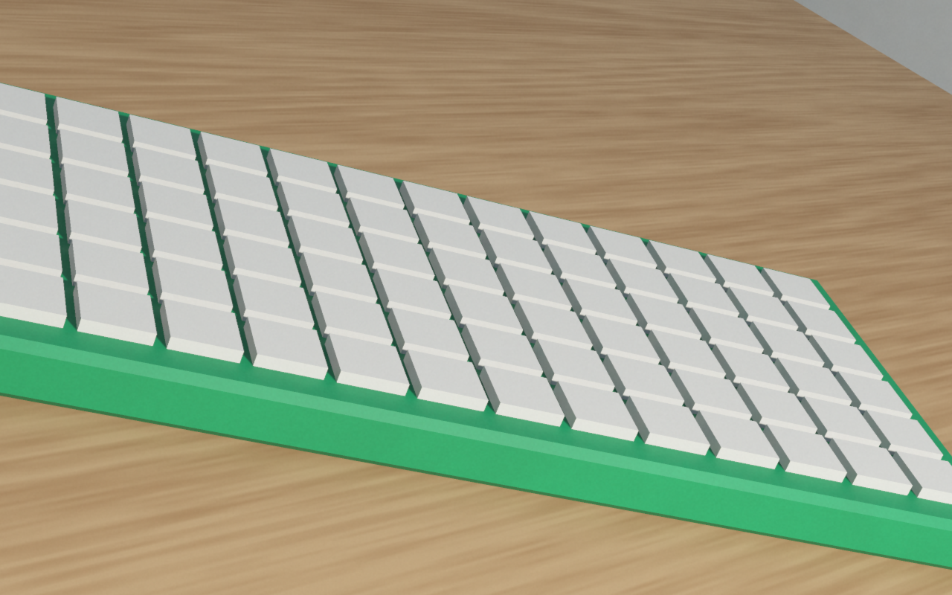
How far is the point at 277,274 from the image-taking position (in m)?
0.45

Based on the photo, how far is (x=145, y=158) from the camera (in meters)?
0.48

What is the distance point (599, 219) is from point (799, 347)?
10.0 cm

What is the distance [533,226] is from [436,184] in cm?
5.4

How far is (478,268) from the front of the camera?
1.616ft

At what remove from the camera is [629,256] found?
53.7 cm

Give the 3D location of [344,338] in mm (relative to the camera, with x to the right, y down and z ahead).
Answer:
(-29, 9, 432)

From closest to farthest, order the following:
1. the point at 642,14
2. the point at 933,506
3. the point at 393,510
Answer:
1. the point at 393,510
2. the point at 933,506
3. the point at 642,14

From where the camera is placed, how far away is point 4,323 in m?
0.39

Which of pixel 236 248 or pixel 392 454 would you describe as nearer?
pixel 392 454

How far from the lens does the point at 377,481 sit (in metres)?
0.42

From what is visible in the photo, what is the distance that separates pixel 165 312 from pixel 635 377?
0.12 m

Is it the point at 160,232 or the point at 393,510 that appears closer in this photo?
the point at 393,510

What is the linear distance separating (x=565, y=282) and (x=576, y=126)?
0.569ft

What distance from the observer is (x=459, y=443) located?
16.68 inches

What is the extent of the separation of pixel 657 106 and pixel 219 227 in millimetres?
296

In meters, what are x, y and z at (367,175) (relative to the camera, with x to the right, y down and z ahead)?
(-0.029, -0.033, 0.519)

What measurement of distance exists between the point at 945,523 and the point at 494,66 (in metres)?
0.29

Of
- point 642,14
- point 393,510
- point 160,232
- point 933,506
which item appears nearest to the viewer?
point 393,510

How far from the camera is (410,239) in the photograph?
0.49m

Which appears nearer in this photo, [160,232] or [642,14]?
[160,232]

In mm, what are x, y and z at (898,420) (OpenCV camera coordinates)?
(110, 32, 505)

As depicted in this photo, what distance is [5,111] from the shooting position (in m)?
0.47
